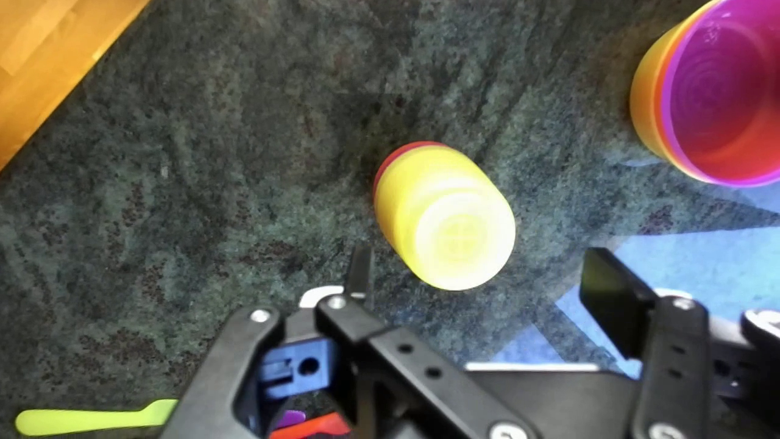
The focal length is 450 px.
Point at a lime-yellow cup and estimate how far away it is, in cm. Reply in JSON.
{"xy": [445, 218], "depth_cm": 21.3}
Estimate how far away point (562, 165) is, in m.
0.336
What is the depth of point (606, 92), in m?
0.325
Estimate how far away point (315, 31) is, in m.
0.302
